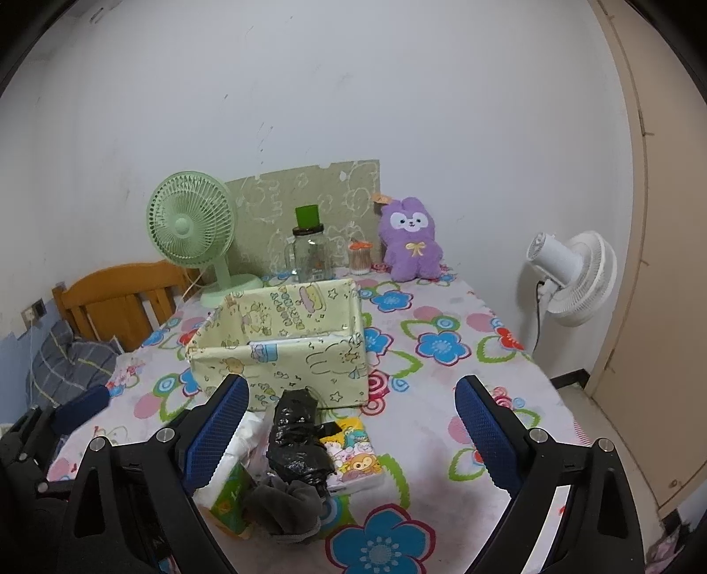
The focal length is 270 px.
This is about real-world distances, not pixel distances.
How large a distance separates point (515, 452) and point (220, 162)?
79.6cm

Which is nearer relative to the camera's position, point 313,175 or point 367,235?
point 313,175

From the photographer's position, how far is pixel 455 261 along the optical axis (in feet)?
2.42

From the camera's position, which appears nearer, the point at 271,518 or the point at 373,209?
the point at 271,518

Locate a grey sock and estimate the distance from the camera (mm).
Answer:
(282,507), 143 mm

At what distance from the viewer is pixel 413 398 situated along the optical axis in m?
0.29

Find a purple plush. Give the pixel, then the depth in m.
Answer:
(410, 240), 0.586 m

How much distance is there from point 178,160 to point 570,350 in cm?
165.6

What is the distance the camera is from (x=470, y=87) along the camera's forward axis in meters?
0.51

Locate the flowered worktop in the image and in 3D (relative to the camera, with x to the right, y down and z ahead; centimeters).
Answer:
(442, 393), at (10.6, 10.6, 29.3)

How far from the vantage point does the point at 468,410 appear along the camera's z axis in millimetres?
98

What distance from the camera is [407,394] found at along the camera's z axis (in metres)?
0.30

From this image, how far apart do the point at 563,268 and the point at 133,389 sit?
97.4 centimetres

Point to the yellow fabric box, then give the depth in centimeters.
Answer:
[282, 343], 25.0 centimeters

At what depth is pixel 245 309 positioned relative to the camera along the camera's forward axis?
15.43 inches

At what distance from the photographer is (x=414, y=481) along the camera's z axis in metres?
0.20

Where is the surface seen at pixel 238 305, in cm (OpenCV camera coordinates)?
(-17.0, 0.5, 38.7)

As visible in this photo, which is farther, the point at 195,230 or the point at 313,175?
the point at 313,175

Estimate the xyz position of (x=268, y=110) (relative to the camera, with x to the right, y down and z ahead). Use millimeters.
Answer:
(-213, -494, 549)

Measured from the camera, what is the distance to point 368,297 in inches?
21.51

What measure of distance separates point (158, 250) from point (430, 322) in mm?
586
